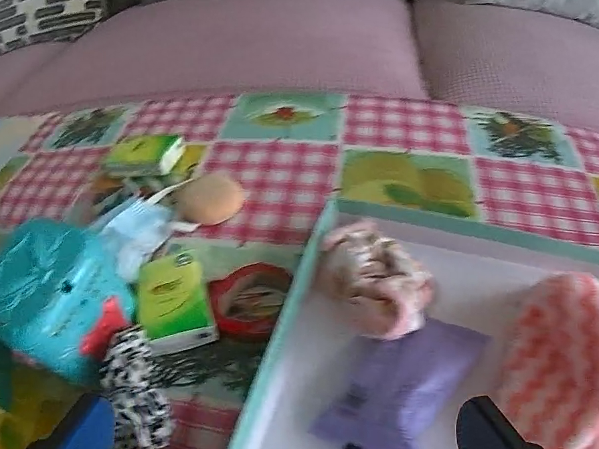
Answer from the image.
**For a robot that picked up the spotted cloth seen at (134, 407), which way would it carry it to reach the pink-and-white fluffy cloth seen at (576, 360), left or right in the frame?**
Right

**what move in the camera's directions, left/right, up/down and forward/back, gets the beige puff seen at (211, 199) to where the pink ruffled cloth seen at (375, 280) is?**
Right: 10.8cm, down: 6.2cm and back: 8.8cm

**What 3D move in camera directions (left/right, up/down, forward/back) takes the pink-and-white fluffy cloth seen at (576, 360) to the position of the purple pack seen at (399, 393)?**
Left: 9.3cm, down: 1.5cm and forward: 2.4cm

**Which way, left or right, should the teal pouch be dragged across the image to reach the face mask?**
Right

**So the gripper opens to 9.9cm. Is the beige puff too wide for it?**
No

